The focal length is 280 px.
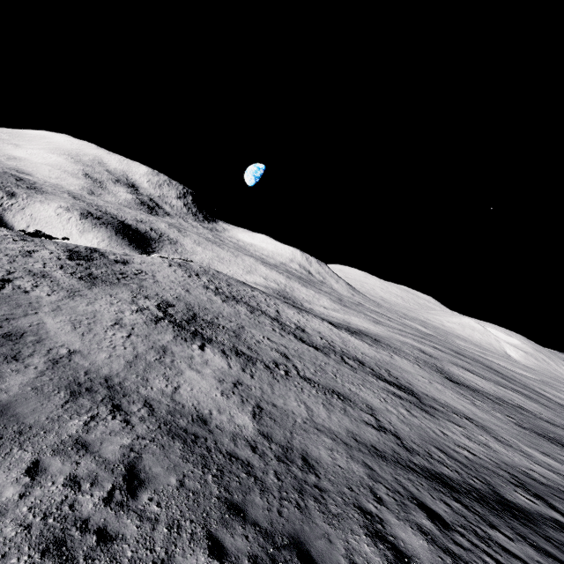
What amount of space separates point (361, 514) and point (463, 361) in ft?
275

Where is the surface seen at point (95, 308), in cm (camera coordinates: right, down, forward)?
(-1155, 166, 1747)

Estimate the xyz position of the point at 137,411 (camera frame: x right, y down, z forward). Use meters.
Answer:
(-4.80, 4.33, 9.39)

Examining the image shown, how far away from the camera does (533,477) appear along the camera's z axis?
16.3m

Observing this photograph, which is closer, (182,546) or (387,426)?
(182,546)

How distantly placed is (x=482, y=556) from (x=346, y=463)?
4.22 m

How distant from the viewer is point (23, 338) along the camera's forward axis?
448 inches

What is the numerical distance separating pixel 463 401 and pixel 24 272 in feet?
139

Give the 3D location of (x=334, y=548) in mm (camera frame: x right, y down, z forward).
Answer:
(1187, 6034, 6383)

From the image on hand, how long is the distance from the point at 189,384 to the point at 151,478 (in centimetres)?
603

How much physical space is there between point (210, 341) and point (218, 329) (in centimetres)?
393

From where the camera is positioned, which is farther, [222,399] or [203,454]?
[222,399]

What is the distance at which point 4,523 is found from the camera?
472cm

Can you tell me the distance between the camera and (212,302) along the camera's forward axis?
32.1 metres

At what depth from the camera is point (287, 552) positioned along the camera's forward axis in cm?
584

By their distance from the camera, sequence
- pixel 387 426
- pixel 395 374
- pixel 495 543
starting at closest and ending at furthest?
pixel 495 543 → pixel 387 426 → pixel 395 374

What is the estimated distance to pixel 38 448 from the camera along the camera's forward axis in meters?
6.56

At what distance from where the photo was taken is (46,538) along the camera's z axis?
4.68 metres

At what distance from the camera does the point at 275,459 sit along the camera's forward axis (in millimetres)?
9336

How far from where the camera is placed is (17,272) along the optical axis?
61.8 ft

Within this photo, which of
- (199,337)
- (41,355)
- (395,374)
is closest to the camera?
(41,355)

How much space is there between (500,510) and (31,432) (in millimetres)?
15965

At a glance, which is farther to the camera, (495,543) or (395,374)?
(395,374)
